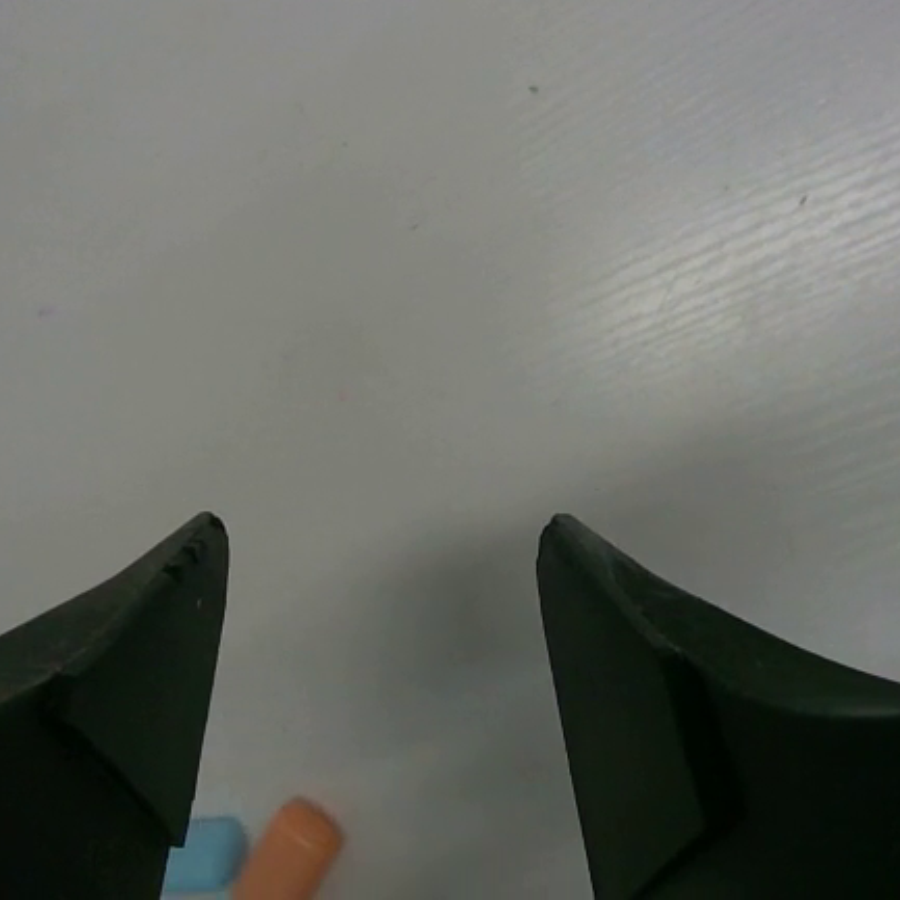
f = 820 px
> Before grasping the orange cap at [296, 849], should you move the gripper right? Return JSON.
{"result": false}
